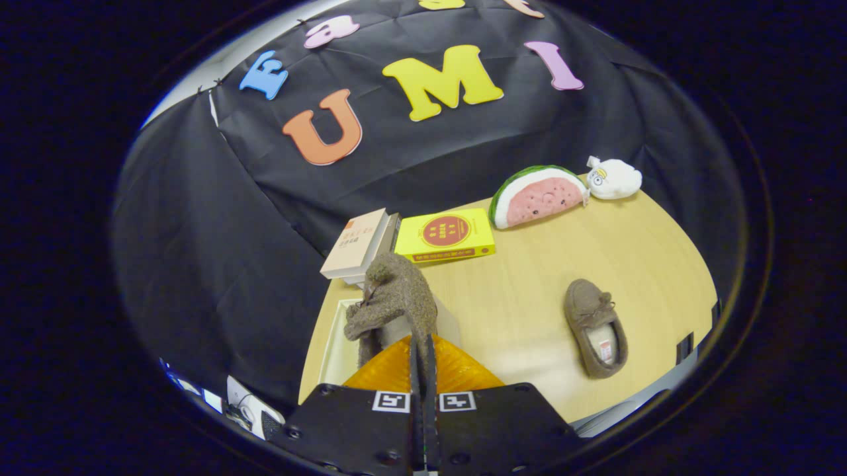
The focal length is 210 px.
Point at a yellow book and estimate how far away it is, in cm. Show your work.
Location: (448, 235)
Edge pixels: (396, 241), (491, 230)
Apparent size = sqrt((491 - 396)**2 + (241 - 230)**2) = 96 px
Actual size ~ 26.4 cm
Distance from the camera = focal length * actual size / apparent size = 210 * 26.4 / 96 = 57.8 cm
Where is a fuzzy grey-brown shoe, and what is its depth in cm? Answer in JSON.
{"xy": [589, 306], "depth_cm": 26.8}
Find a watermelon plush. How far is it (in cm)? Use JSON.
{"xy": [545, 189], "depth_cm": 49.0}
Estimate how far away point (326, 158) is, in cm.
73.3
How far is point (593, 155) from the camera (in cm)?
65.0
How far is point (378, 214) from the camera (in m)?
0.71
